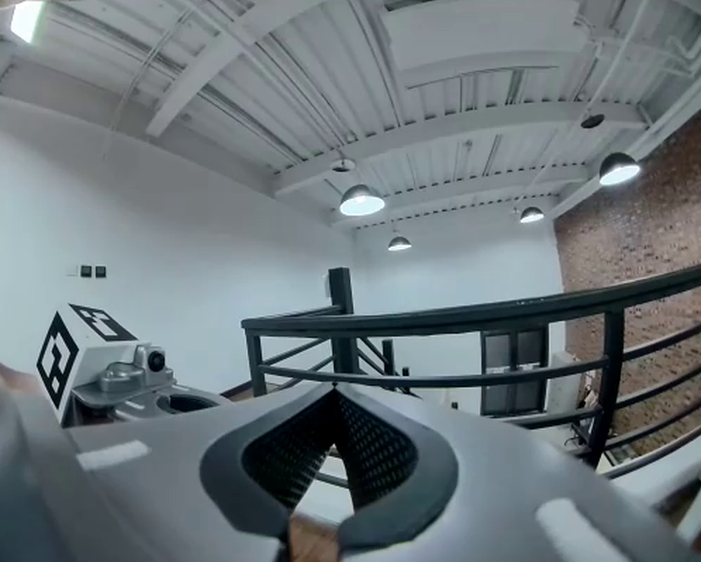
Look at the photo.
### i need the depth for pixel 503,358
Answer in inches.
204.2

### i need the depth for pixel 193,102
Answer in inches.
55.0

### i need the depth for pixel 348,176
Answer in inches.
135.7

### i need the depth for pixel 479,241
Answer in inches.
207.6

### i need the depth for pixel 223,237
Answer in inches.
88.0

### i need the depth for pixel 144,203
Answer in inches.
54.2

